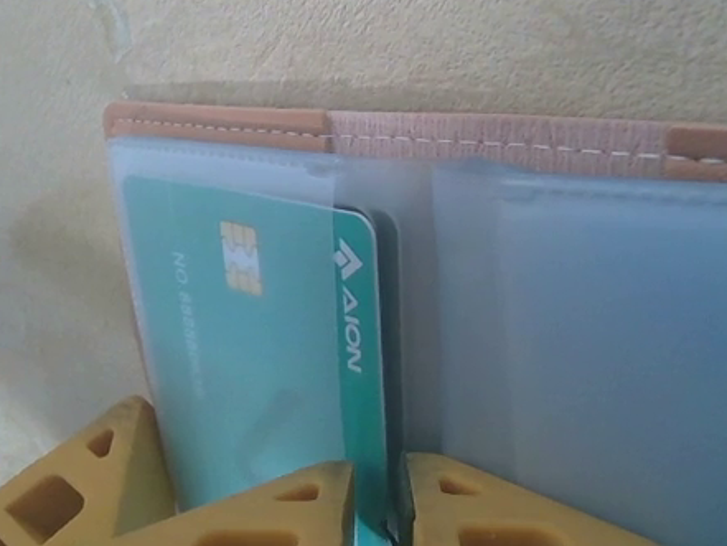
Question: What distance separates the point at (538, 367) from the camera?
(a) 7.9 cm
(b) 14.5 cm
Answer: a

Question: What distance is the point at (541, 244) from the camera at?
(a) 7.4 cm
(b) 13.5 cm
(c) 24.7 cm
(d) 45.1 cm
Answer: a

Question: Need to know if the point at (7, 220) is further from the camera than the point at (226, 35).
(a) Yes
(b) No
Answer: a

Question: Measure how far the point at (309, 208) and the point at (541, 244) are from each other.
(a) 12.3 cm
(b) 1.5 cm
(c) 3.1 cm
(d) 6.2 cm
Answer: c

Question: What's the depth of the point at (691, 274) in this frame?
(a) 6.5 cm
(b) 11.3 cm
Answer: a

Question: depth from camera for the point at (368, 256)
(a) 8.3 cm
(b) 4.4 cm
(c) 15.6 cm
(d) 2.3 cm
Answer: a

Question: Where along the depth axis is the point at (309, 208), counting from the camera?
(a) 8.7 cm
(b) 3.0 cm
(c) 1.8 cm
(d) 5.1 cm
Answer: a

